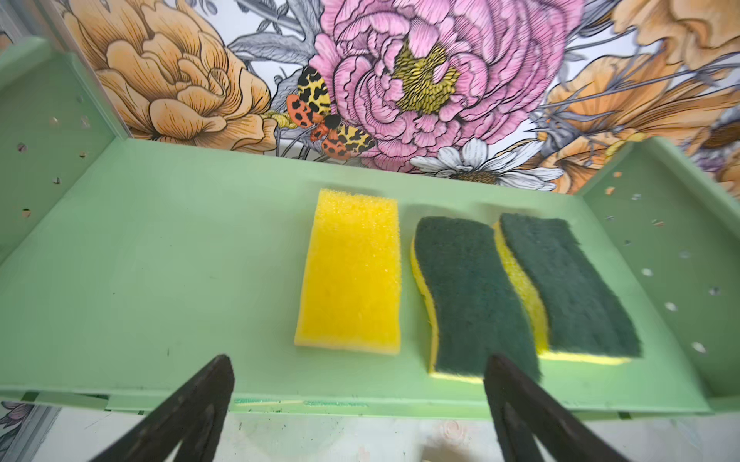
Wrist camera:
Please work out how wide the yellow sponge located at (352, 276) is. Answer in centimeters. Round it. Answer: Somewhere near 7 cm.
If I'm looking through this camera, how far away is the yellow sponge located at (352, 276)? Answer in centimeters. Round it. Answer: Its depth is about 18 cm.
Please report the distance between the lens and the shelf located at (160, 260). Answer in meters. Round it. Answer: It's roughly 0.19 m from the lens.
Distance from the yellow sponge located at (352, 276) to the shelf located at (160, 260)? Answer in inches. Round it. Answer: Best guess: 6 in.
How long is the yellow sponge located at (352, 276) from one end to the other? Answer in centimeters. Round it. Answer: I make the yellow sponge located at (352, 276) about 11 cm.
